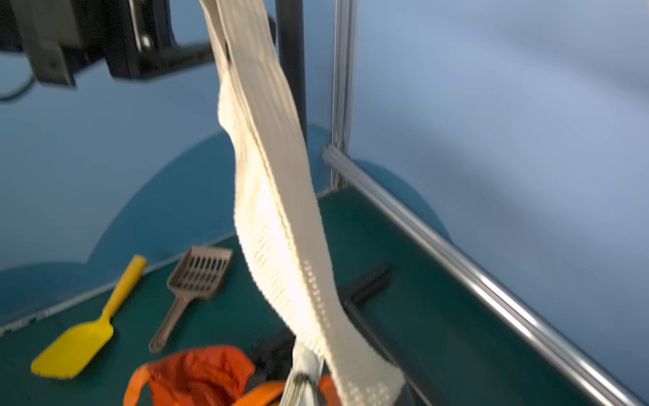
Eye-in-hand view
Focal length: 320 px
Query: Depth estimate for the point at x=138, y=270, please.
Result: Around 0.673 meters.
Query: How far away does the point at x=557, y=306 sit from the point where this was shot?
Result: Around 0.468 meters.
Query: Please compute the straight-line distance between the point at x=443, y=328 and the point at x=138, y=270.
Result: Around 0.604 meters.
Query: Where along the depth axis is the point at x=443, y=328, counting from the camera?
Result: Around 0.572 meters.
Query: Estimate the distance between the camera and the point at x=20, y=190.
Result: Around 0.557 meters.
